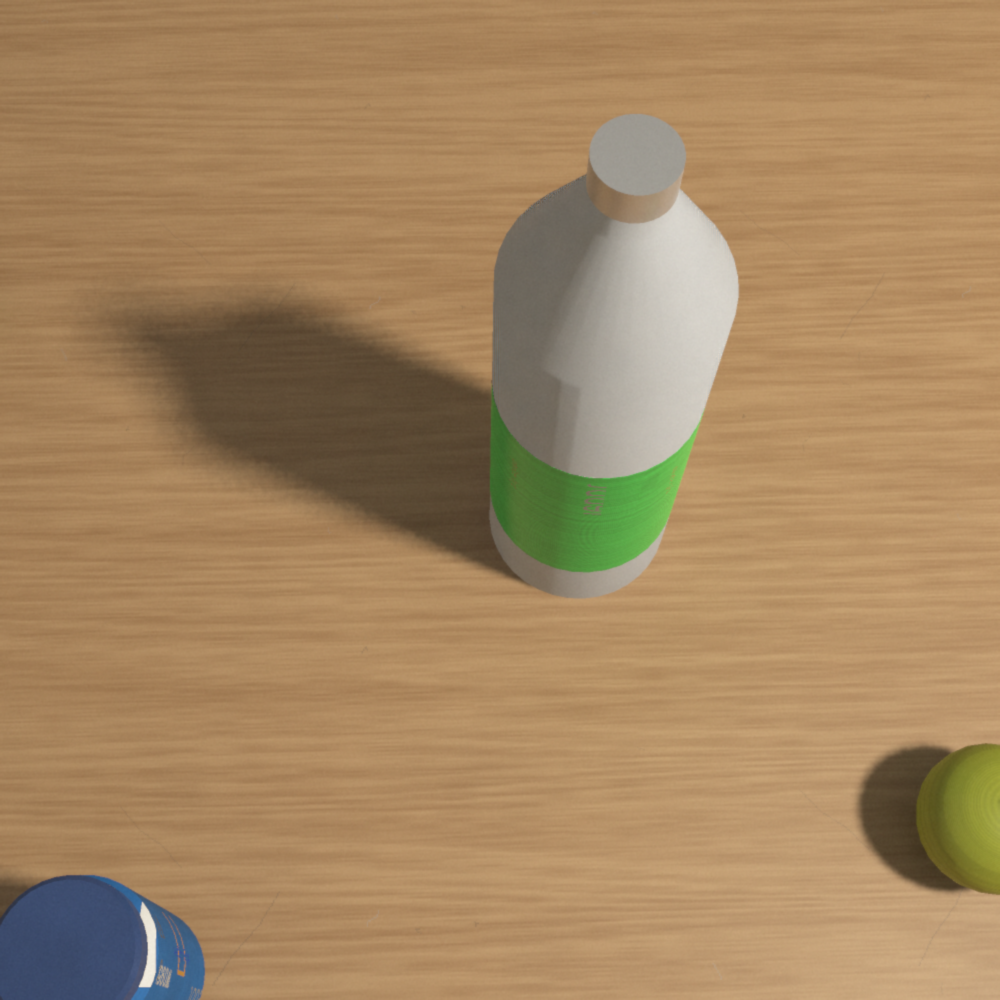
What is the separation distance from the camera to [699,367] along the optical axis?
523 millimetres

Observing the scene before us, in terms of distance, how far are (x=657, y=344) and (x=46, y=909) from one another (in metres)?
0.30

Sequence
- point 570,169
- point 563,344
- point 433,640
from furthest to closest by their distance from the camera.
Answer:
point 570,169 → point 433,640 → point 563,344

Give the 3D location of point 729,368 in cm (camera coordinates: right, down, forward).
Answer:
(12.0, -6.9, 78.2)

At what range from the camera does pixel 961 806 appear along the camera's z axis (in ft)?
2.11

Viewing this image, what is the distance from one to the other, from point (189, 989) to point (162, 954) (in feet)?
0.22

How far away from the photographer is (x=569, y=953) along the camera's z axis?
0.67m

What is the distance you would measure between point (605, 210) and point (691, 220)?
4.0 centimetres

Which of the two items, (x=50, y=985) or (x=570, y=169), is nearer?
(x=50, y=985)

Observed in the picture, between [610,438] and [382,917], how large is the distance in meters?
0.26

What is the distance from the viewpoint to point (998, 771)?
0.65m

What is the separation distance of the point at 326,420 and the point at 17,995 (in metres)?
0.33

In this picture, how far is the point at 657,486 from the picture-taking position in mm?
619

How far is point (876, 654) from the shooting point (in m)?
0.72

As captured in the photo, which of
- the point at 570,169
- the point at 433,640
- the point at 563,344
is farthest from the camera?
the point at 570,169

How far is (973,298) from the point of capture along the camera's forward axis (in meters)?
0.80

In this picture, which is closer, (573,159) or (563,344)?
(563,344)

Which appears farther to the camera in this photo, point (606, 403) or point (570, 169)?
point (570, 169)

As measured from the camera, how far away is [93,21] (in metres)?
0.86

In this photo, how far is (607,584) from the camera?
72.0 centimetres

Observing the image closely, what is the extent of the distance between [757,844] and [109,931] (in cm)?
29.9

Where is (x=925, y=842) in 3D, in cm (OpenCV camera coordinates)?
(18.9, 15.2, 66.3)

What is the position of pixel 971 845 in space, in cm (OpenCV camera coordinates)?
(20.3, 14.8, 64.0)
